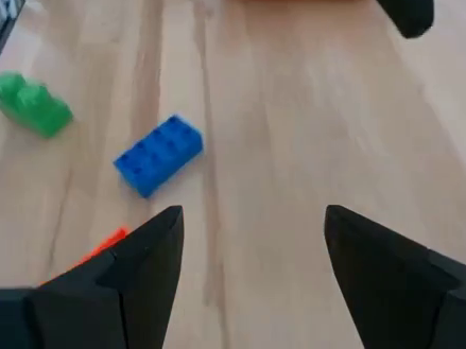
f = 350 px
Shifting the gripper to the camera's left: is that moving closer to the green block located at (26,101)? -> yes
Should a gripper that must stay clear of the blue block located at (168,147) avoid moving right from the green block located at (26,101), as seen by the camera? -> yes
